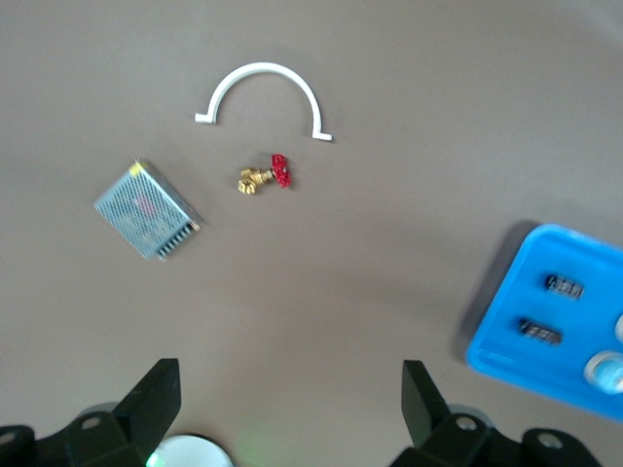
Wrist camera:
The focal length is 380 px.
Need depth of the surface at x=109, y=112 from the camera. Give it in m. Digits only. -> 0.565
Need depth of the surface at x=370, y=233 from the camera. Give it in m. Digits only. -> 0.600
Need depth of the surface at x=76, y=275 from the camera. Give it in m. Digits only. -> 0.625
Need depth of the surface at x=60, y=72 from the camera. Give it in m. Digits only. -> 0.553
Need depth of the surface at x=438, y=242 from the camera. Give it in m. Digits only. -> 0.603
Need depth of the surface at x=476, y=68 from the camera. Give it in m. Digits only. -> 0.542
